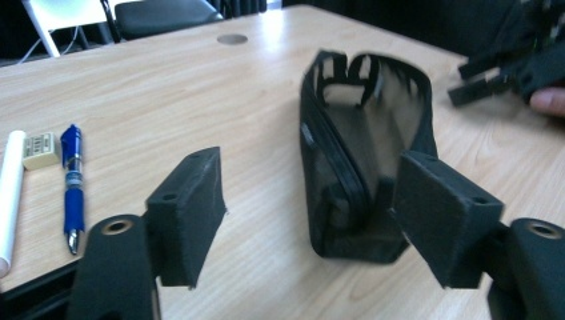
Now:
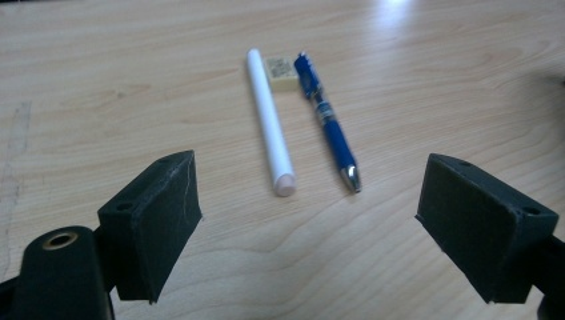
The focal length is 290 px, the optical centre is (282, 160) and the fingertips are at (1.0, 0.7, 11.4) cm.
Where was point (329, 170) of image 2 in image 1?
[62, 237]
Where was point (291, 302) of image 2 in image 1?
out of view
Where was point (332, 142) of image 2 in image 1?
[66, 210]
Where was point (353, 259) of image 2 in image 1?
out of view
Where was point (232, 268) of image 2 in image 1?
out of view
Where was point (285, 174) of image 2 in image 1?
out of view
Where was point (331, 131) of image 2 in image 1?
[67, 199]
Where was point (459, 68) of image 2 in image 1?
[231, 108]
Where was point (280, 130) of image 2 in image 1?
[10, 211]
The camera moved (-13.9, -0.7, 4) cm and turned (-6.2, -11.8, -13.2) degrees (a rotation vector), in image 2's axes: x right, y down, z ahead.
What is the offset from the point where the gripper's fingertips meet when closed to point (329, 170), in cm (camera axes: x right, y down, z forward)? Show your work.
Match in image 1: (62, 237)
Lens distortion: small
Corrected for the turn = (62, 237) rotated by (6.2, 11.8, 13.2) degrees = (140, 159)
Parallax in x = 140 − 329 = -189 px
Pixels from centre = 140 − 282 = -142 px
Depth = (focal length × move right − pixels from centre × move ahead) / parallax = (290 × (-13.9) − (-142) × 4) / (-189) = (-4031 − (-568)) / (-189) = -3463 / (-189) = 18.3 cm
Right of the camera = (x − centre x) × depth / focal length = (329 − 282) × 18.3 / 290 = 3.0 cm
Down from the camera = (y − centre y) × depth / focal length = (170 − 160) × 18.3 / 290 = 0.6 cm
From the fingertips = (right, down, depth) − fingertips = (3.0, 0.6, 18.3) − (1.0, 0.7, 11.4) = (2.0, -0.1, 6.9) cm
Would closing now pinch that exact spot? no
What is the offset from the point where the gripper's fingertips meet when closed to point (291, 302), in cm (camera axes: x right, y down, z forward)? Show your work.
Match in image 1: out of view, so can't triangulate
Depth ≈ 12.9 cm
Right of the camera = (x − centre x) × depth / focal length = (291 − 282) × 12.9 / 290 = 0.4 cm
Down from the camera = (y − centre y) × depth / focal length = (302 − 160) × 12.9 / 290 = 6.3 cm
From the fingertips = (right, down, depth) − fingertips = (0.4, 6.3, 12.9) − (1.0, 0.7, 11.4) = (-0.6, 5.6, 1.5) cm
Would closing now pinch that exact spot? no
